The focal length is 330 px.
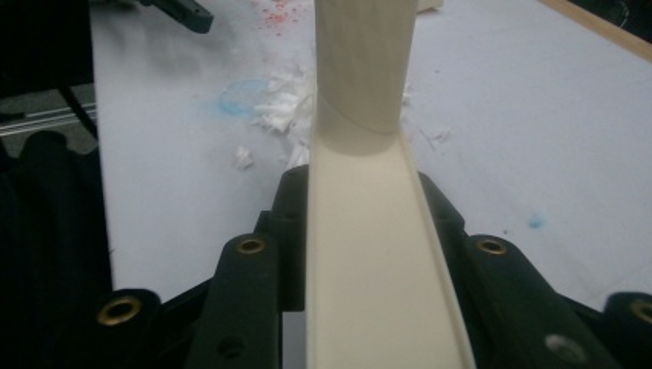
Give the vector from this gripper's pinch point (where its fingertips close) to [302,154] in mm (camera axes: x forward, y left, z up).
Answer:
(108, 24, 29)

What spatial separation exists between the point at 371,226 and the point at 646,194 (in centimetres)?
24.9

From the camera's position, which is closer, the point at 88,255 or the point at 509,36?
the point at 88,255

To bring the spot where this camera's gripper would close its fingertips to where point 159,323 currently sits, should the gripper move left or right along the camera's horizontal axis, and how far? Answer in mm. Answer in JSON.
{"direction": "left", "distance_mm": 40}

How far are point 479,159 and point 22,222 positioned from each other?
0.30 meters

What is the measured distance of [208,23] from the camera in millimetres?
251

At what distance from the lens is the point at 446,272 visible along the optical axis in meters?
0.07

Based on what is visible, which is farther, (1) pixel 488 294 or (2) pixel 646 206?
(2) pixel 646 206

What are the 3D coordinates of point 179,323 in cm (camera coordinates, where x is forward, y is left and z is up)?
(6.7, 3.0, -2.8)

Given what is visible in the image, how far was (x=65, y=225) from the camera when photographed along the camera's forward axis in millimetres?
208

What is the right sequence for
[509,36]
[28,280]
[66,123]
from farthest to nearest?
[66,123]
[509,36]
[28,280]

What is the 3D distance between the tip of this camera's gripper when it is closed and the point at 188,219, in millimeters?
112

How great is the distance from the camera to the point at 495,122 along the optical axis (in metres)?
0.26

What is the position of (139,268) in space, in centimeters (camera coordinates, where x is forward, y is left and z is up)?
(16.5, 9.2, -4.1)

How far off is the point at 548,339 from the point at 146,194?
198mm

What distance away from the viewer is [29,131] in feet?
3.36

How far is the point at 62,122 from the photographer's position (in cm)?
106.2

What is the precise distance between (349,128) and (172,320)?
0.07m

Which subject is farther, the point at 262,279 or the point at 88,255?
the point at 88,255

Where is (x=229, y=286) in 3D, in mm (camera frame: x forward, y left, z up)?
(62, 18, -19)

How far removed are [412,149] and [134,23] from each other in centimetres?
27.8

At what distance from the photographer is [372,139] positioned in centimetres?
10.4

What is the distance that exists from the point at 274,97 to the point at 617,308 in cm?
23.2

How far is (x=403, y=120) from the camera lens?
0.819 feet

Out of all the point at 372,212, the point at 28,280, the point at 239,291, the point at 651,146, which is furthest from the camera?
the point at 651,146

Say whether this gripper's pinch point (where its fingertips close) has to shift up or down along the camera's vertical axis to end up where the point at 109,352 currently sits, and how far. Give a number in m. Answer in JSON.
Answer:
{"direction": "down", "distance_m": 0.018}

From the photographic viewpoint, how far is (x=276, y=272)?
6.5 cm
